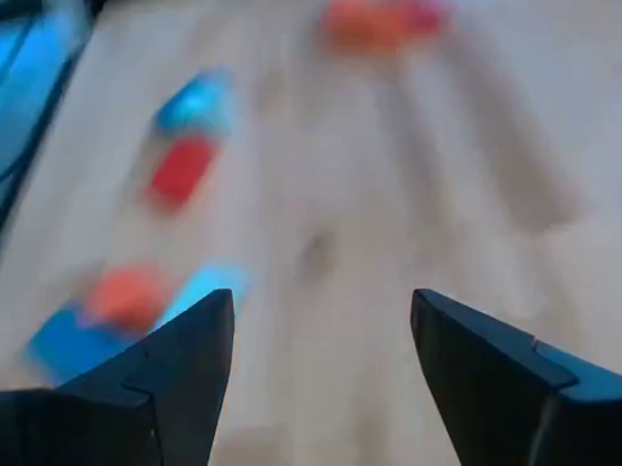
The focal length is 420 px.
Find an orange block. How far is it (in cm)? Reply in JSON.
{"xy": [128, 297], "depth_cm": 24.5}
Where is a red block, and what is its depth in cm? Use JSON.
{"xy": [192, 153], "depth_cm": 32.7}
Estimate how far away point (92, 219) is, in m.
0.323
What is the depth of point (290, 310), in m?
0.244
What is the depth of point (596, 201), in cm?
23.9
